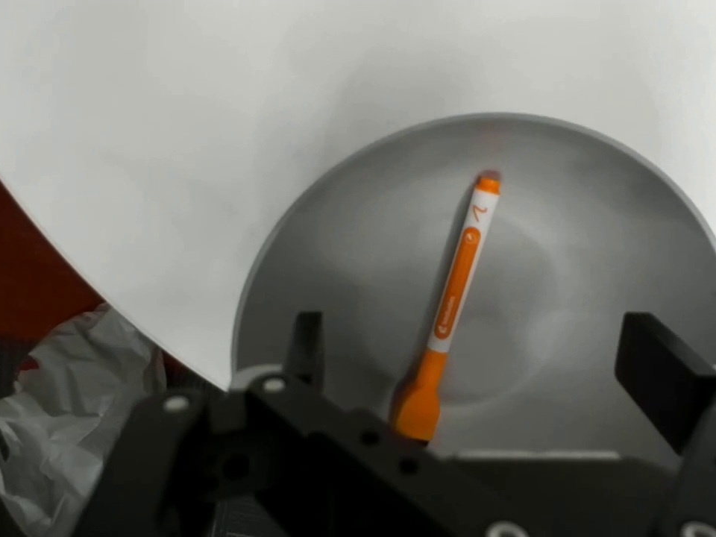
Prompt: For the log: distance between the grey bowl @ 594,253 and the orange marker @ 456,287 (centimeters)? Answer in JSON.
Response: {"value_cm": 6.1}

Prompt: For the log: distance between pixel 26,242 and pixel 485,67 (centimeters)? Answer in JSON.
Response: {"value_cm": 102.9}

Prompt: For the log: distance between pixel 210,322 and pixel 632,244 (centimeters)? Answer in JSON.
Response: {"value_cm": 18.1}

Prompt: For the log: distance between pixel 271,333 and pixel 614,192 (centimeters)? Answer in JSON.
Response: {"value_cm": 13.7}

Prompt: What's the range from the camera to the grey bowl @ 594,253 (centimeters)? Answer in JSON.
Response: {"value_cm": 22.8}

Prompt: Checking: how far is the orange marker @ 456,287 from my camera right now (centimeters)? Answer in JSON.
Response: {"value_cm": 22.5}

